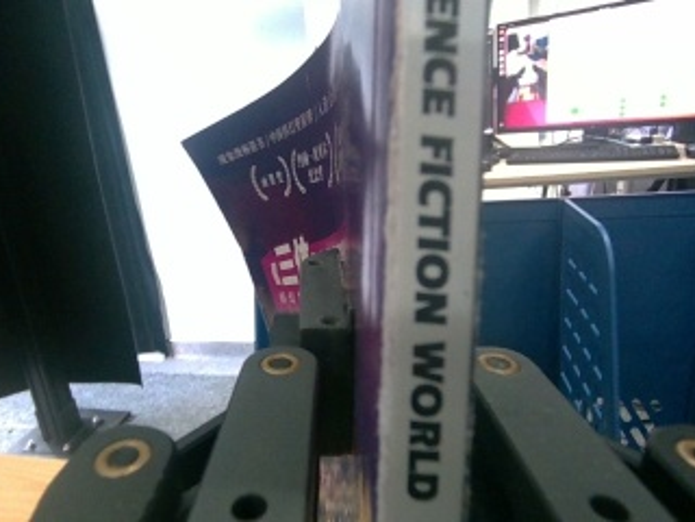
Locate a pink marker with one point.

no pink marker in view

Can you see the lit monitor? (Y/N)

Y

